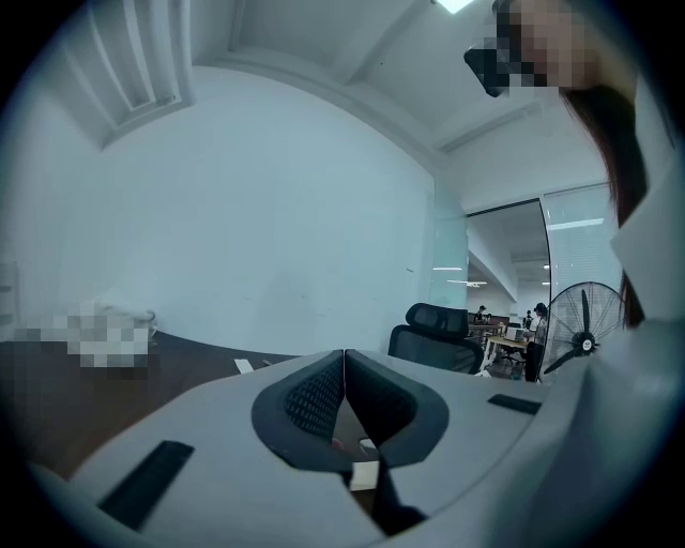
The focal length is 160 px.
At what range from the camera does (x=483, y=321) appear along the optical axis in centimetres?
430.3

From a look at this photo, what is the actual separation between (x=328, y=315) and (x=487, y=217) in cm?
315.7

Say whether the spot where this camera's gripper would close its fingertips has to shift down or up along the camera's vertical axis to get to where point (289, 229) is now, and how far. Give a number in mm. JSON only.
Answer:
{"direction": "up", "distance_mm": 298}

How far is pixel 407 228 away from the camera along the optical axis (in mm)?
1325

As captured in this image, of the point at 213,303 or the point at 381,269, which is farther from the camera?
the point at 381,269

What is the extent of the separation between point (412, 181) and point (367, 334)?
1.489 metres

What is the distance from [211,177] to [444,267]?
2.052 metres

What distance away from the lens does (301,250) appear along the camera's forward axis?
0.885 meters

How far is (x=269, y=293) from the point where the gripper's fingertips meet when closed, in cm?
79.3

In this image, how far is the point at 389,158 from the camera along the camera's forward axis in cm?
129.1

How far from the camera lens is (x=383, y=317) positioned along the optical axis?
1.153 m

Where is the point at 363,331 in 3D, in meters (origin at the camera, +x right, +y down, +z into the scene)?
(0.126, 0.394, 1.060)

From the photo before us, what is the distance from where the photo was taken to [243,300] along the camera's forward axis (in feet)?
2.396

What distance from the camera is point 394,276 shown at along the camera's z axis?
47.97 inches

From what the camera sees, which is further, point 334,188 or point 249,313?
point 334,188

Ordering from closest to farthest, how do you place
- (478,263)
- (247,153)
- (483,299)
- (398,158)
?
(247,153)
(398,158)
(478,263)
(483,299)

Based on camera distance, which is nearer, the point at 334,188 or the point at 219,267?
the point at 219,267

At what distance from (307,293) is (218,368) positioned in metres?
0.558

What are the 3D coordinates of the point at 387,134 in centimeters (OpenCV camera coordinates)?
(55.3, -179.2, 166.6)

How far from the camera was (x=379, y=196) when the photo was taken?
1.192 metres

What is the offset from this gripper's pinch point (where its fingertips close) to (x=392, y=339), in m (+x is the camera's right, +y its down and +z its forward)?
(0.319, 0.406, 0.939)

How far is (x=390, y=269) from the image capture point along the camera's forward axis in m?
1.202

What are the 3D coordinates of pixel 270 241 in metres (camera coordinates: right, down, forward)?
(-0.396, -0.171, 0.806)

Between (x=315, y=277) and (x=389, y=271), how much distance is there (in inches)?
22.68

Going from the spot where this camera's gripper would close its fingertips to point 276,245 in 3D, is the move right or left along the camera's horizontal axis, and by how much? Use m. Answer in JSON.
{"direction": "left", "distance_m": 0.372}

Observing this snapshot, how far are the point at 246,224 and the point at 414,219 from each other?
1343 millimetres

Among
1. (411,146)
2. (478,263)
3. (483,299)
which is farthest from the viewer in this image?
(483,299)
